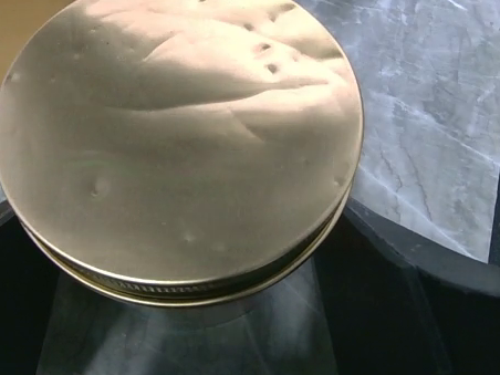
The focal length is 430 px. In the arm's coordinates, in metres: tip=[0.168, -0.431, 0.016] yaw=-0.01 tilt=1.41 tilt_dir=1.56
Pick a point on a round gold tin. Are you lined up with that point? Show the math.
Round gold tin: at (177, 135)
Where the gripper would land if it went straight down: (191, 186)
Gap right in the picture ~ 0.000 m
Gap up in the picture ~ -0.015 m (as if seen from straight overhead; perspective puts the point's pixel above the landing spot)
Picture right, in the arm's axes = (cos(yaw), sin(yaw)) = (cos(-0.01), sin(-0.01)) = (1.000, -0.010)
Picture up, in the arm's axes = (-sin(yaw), cos(yaw)) = (0.010, 1.000)
Move = gap right * picture right + gap up * picture up = 0.000 * (1.000, -0.010) + (-0.015) * (0.010, 1.000) = (0.000, -0.015) m
Target = tip + move = (0.168, -0.431) + (0.000, -0.015) = (0.168, -0.446) m
Length of the move = sqrt(0.000**2 + (-0.015)**2) = 0.015 m
Lined up (within 0.02 m)? 0.015 < 0.02, so yes
